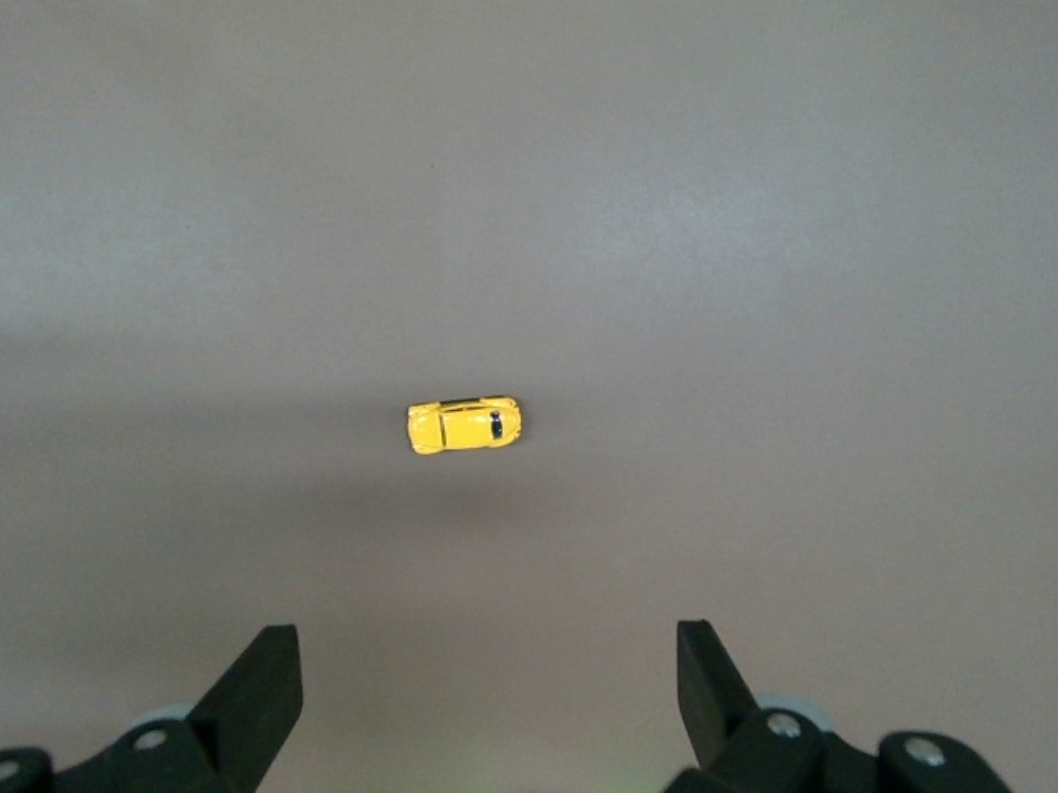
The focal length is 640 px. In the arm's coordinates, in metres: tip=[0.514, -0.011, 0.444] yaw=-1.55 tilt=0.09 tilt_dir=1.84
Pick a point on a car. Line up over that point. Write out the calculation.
Car: pixel (486, 422)
Going straight down, the gripper lands at: (557, 396)
Offset right in the picture ≈ -0.062 m
Offset up in the picture ≈ -0.018 m
Picture right, in the arm's axes = (cos(yaw), sin(yaw)) = (cos(-1.55), sin(-1.55)) = (0.021, -1.000)
Picture up, in the arm's axes = (-sin(yaw), cos(yaw)) = (1.000, 0.021)
Move = offset right * picture right + offset up * picture up = -0.062 * (0.021, -1.000) + (-0.018) * (1.000, 0.021) = (-0.019, 0.062) m
New position = tip + move = (0.514, -0.011) + (-0.019, 0.062) = (0.495, 0.051) m
Distance to move = sqrt((-0.019)^2 + 0.062^2) = 0.065 m
Lined up before the move (within 0.02 m)? 0.065 >= 0.02, so no
